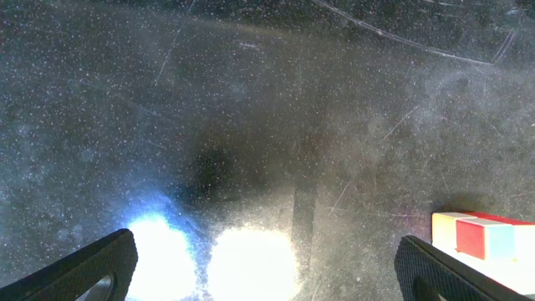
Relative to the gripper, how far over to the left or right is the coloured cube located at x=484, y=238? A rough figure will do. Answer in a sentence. The left-right offset of the coloured cube located at x=484, y=238 with respect to the end effector is 15 cm right.
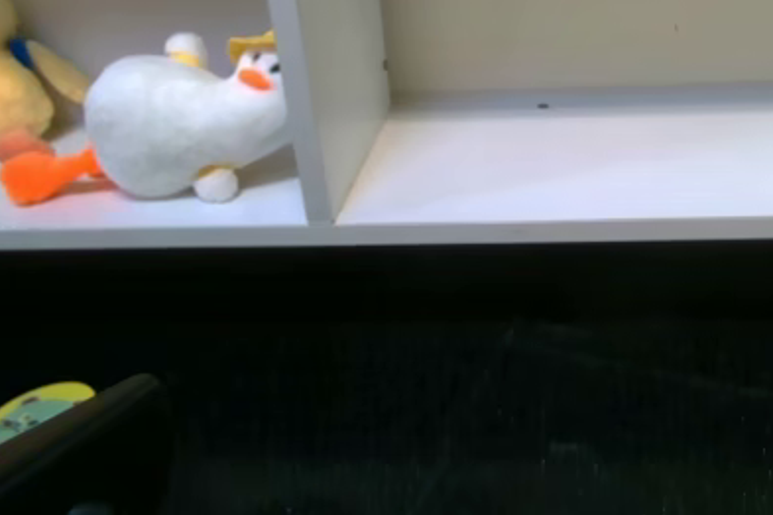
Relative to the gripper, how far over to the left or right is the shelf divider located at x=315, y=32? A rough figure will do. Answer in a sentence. The left-right offset of the shelf divider located at x=315, y=32 with respect to the end effector is 9 cm left.
